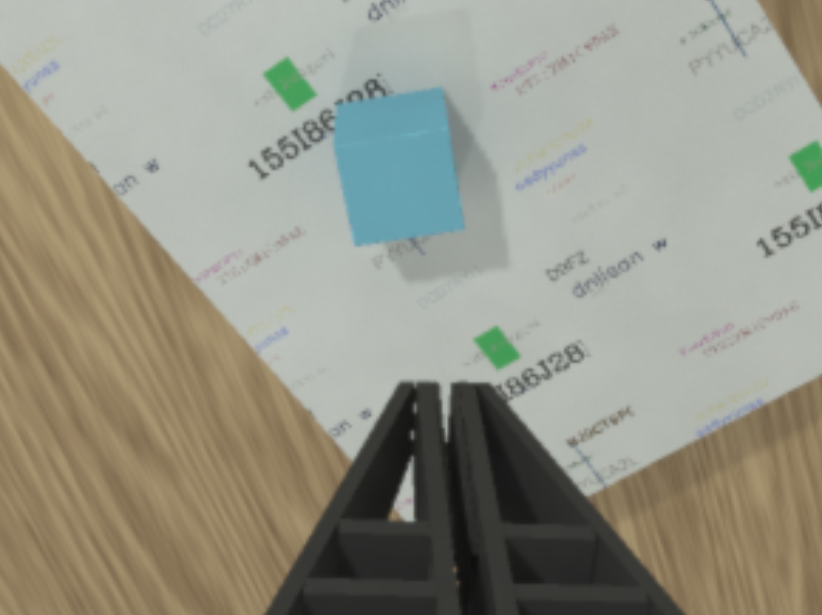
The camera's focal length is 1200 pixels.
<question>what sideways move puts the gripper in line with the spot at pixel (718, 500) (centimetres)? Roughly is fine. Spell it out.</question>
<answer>Right: ten centimetres.</answer>
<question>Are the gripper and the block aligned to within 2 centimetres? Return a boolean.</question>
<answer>False</answer>
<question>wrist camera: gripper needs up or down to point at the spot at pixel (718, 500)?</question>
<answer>Down.</answer>
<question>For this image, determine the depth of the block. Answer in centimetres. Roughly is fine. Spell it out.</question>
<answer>Twenty-six centimetres.</answer>
